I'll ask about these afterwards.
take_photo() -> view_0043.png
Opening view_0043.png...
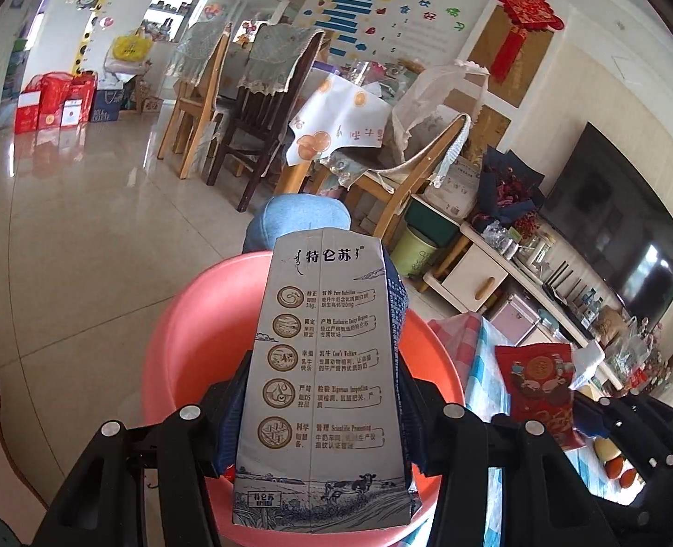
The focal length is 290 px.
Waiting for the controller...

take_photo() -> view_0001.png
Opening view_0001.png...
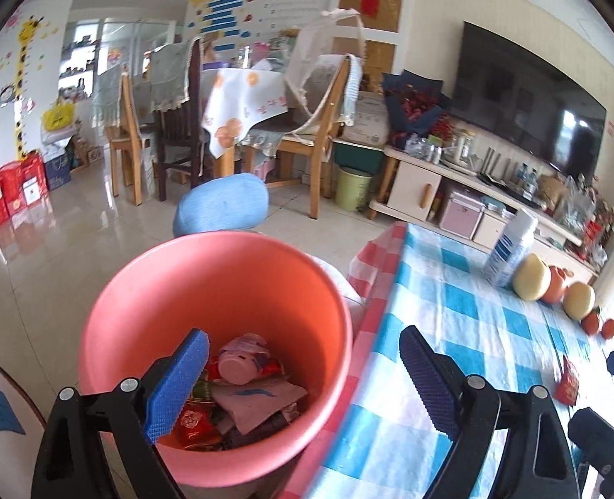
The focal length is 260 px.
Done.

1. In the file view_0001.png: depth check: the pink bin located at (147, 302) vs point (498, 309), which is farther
point (498, 309)
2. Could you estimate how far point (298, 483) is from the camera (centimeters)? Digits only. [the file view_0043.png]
6.9
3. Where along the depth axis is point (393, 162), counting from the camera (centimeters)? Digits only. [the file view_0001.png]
131.0
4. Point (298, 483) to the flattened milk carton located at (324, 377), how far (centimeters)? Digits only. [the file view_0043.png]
3.9
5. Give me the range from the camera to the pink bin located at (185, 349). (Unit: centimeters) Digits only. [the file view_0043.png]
15.7
